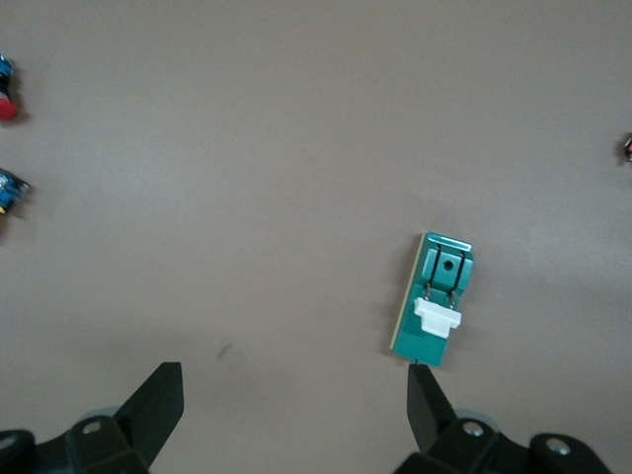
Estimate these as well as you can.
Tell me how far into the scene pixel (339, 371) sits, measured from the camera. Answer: 37.8 cm.
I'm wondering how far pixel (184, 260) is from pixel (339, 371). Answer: 19.6 cm.
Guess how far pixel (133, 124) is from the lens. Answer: 42.2 cm.
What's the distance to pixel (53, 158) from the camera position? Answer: 42.3 cm.
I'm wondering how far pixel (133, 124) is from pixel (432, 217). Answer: 33.9 cm.
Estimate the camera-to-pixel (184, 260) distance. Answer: 40.1 cm.
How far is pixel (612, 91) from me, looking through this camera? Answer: 39.3 cm.
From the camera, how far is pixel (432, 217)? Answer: 39.0 cm.
